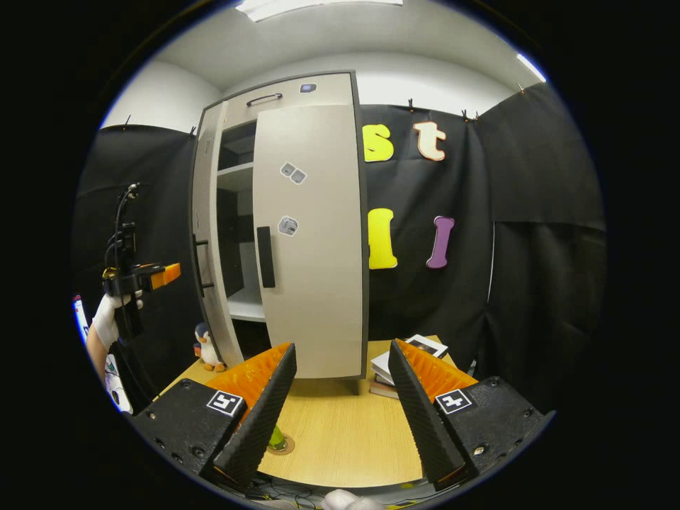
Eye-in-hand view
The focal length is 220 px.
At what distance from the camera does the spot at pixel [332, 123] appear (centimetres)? About 42.1 cm
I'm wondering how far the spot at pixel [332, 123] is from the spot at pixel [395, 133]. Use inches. About 28.0 in
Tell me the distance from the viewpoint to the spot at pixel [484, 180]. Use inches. About 34.6 in
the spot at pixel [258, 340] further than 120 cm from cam Nope
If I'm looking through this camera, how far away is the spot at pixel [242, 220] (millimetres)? About 740 mm
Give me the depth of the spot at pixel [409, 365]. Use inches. About 4.1 in
